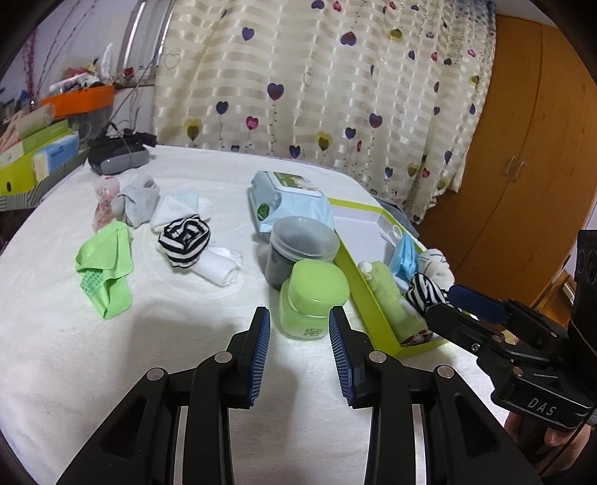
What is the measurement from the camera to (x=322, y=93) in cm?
65.9

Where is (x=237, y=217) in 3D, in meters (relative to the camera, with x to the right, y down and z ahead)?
(-0.088, -0.053, 0.328)

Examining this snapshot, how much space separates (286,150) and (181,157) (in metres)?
0.392

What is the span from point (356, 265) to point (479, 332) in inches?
6.59

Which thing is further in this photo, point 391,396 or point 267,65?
point 267,65

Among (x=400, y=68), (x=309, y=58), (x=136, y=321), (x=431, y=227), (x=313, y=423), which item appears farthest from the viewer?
(x=431, y=227)

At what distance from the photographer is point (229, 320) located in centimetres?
19.5

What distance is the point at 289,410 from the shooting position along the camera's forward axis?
0.472 feet

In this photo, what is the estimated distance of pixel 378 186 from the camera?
3.196 feet

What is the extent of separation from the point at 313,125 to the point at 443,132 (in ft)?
1.990

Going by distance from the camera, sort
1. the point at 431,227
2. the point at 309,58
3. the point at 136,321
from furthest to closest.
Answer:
1. the point at 431,227
2. the point at 309,58
3. the point at 136,321

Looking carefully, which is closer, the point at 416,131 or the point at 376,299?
the point at 376,299

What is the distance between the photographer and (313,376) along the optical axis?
0.172m

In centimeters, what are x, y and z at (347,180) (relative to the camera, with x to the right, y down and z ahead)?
(14.1, -20.7, 62.3)

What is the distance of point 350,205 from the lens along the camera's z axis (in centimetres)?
40.0

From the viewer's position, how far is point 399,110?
2.452 feet

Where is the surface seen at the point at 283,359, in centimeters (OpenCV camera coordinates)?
(-1.2, 8.9, 17.8)

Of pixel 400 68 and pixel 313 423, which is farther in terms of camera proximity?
pixel 400 68

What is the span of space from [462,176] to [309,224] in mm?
1042

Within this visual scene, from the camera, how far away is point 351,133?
29.21 inches

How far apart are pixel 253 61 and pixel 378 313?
77.3 cm

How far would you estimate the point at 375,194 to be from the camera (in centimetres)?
100.3

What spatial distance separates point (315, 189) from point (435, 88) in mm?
910
